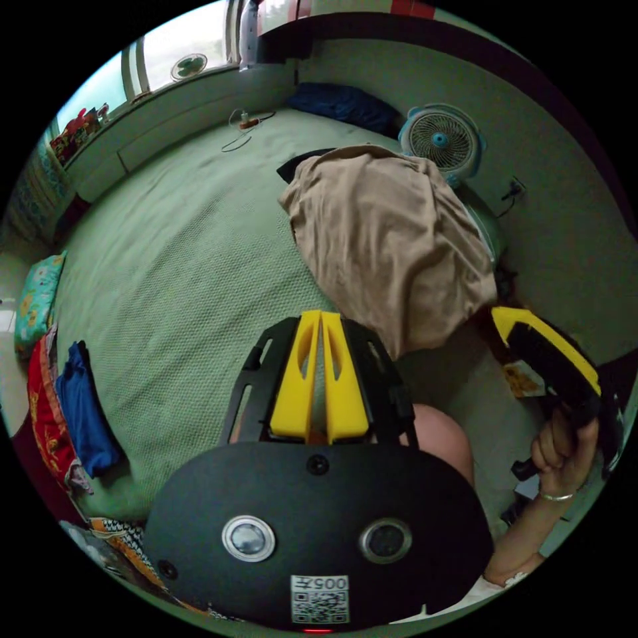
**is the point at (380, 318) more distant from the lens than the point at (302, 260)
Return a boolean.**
false

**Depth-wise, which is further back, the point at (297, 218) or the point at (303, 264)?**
the point at (303, 264)

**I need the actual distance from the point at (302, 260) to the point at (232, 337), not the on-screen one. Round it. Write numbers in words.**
twenty-two centimetres

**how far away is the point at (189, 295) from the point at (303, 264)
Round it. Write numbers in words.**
twenty-seven centimetres

